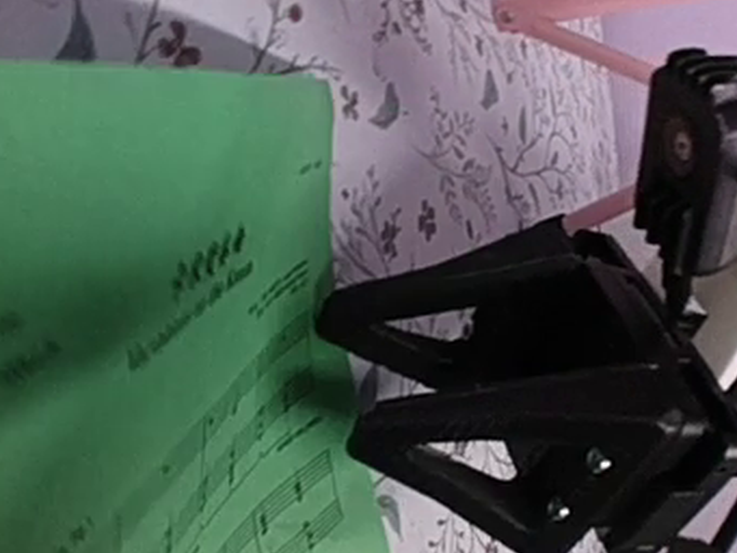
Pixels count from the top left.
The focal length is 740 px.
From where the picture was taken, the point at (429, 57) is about 305 millimeters away.
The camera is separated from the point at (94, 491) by 135 millimeters.
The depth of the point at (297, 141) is 204 millimeters.
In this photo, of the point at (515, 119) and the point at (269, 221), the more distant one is the point at (515, 119).
